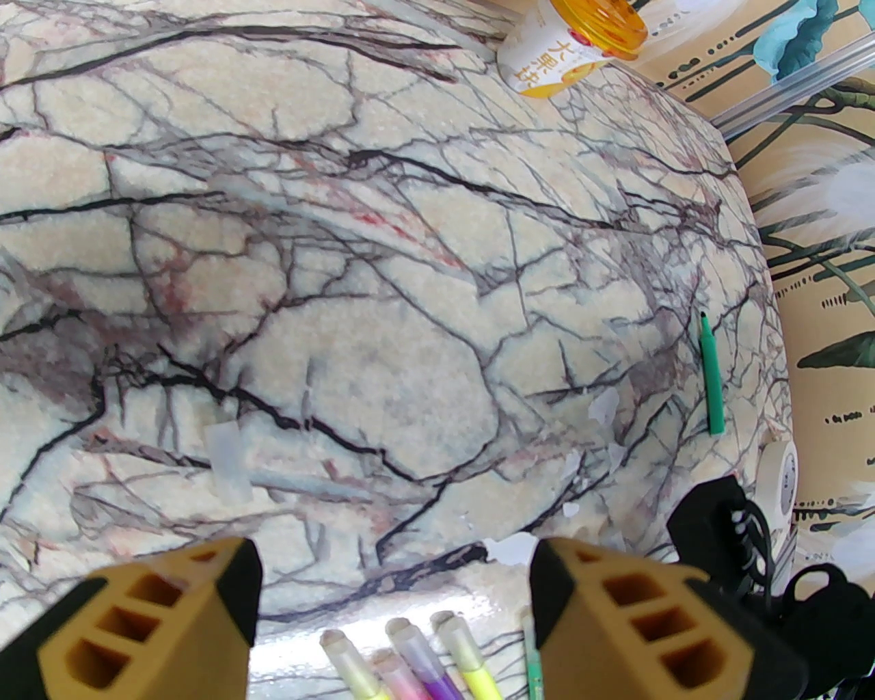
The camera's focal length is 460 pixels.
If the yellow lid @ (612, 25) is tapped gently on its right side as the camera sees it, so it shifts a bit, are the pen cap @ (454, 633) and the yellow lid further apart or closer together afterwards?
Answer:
closer together
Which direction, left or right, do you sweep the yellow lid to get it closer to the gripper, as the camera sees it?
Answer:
left
